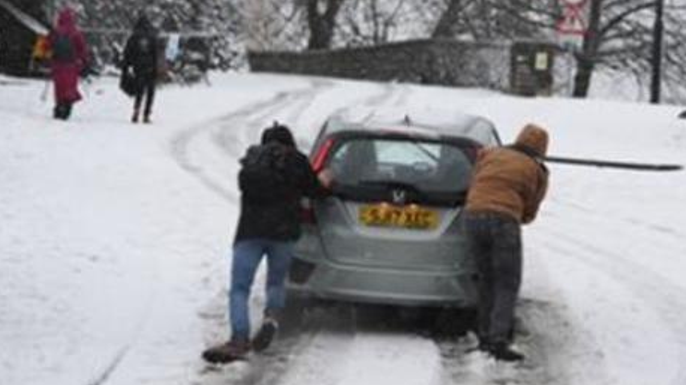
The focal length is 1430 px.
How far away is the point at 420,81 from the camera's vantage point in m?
42.0

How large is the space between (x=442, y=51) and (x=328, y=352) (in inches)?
1268

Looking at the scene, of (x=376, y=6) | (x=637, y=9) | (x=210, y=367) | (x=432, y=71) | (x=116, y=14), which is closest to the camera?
(x=210, y=367)

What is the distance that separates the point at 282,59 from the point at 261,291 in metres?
40.5

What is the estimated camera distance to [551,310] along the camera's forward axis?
428 inches

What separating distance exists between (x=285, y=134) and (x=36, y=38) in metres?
21.8

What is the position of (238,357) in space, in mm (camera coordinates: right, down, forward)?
(-651, 1033, 9031)

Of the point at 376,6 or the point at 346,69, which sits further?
the point at 376,6

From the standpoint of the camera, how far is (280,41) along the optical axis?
230 feet

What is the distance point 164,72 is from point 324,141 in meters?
20.8

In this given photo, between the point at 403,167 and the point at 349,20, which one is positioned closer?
the point at 403,167

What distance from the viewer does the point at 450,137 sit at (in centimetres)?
1021

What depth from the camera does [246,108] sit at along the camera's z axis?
26922 mm

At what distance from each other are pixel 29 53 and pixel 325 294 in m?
22.0

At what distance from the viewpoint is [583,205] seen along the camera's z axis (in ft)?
56.3

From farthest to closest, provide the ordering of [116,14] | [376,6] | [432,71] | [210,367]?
1. [376,6]
2. [432,71]
3. [116,14]
4. [210,367]

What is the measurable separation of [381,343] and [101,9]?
2480 cm

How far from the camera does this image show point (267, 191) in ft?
30.2

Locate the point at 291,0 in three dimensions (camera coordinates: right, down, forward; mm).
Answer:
(-2184, -8103, 60343)

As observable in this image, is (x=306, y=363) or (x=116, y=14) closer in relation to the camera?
(x=306, y=363)

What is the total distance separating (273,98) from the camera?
30.0m

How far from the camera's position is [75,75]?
852 inches

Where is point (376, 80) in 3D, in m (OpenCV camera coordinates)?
(1.05, -3.51, 44.53)
